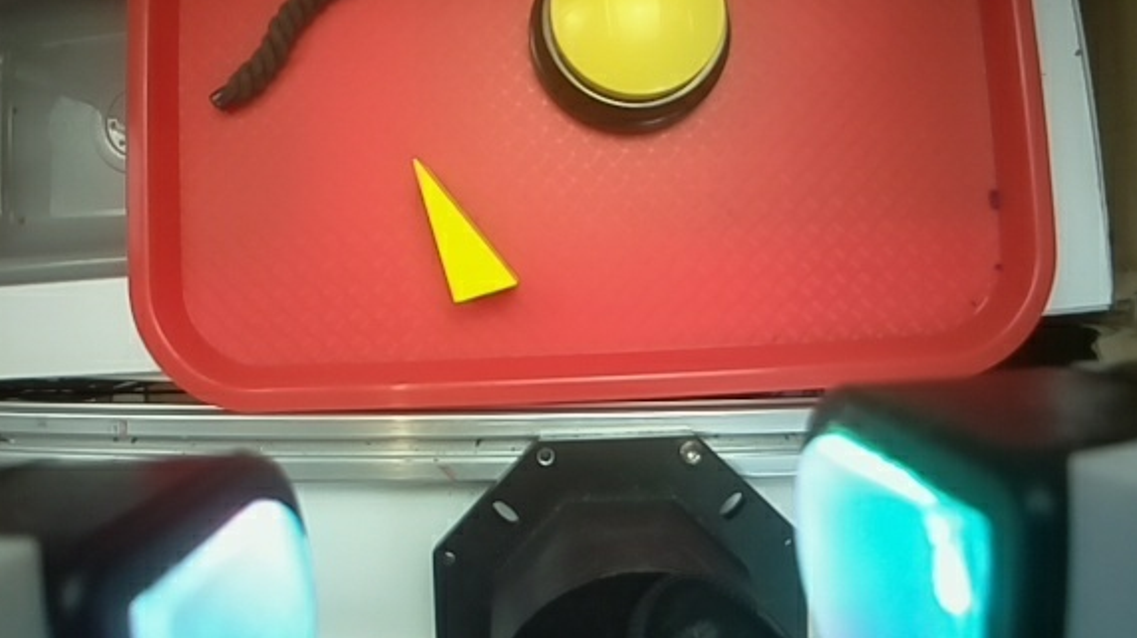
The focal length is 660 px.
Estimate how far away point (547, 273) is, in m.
0.305
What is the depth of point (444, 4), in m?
0.311
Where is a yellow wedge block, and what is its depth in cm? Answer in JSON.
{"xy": [462, 241], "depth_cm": 29.6}
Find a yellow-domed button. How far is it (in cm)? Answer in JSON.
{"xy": [635, 20], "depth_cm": 27.7}
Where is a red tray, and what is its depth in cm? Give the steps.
Pixel: (792, 287)
Edge pixels: (130, 92), (1040, 92)
Size in the image = 1040 − 130 = 910 px
Real size ≈ 43.5 cm
Depth = focal length × real size / size in the image = 660 × 43.5 / 910 = 31.5 cm
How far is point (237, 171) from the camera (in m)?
0.305
